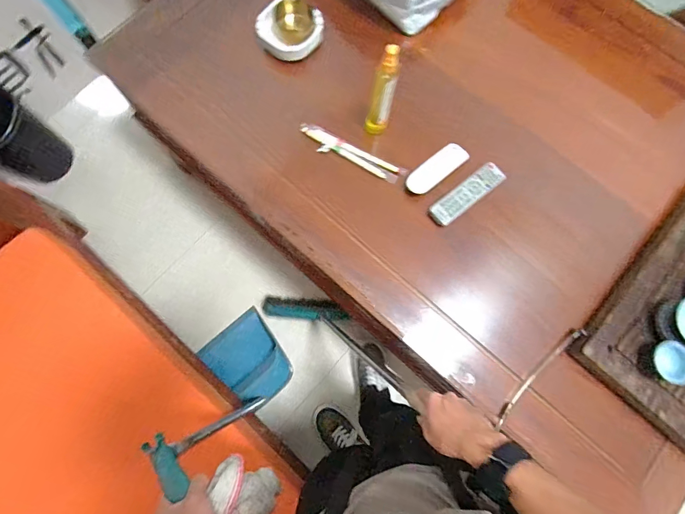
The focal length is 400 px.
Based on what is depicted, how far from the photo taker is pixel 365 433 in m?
1.088

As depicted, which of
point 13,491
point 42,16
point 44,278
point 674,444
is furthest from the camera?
point 42,16

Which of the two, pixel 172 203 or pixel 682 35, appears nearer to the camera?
pixel 682 35

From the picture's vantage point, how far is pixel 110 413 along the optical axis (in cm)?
113.8

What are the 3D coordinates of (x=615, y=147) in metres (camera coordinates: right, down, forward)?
(0.771, -0.309, 1.117)

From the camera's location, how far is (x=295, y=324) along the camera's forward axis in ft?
4.048

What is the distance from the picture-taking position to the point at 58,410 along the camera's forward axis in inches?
42.05

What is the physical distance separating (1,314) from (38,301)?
7.5 cm

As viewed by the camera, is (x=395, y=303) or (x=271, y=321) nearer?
(x=395, y=303)

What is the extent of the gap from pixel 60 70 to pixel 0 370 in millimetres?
917

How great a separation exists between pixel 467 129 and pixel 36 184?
1358mm

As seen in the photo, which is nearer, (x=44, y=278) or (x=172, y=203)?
(x=44, y=278)

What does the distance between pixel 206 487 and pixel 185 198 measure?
105.6cm

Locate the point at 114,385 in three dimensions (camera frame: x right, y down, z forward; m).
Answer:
(-0.653, 0.367, 1.132)

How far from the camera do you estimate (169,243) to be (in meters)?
1.352

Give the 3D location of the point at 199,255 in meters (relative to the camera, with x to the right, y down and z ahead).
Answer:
(-0.488, -0.006, 1.352)

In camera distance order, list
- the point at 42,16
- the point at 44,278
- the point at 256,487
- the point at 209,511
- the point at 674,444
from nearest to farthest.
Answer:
the point at 209,511, the point at 256,487, the point at 674,444, the point at 44,278, the point at 42,16

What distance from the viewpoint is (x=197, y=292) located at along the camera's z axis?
1349mm

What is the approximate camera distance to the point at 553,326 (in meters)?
0.974

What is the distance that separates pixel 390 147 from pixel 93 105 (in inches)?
39.52

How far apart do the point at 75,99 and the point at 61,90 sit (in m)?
0.045

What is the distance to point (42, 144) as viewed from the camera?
1.213 metres

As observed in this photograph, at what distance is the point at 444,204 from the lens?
773mm
